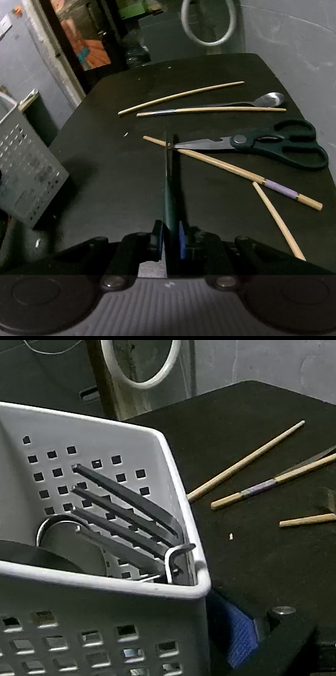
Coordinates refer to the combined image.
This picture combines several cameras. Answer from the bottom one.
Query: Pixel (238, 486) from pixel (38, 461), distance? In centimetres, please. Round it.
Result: 26
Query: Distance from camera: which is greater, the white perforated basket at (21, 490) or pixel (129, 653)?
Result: white perforated basket at (21, 490)
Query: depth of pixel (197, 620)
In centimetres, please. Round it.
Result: 12
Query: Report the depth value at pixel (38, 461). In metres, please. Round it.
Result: 0.21
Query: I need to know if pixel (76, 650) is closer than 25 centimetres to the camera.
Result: yes
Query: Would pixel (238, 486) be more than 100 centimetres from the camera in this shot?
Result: no
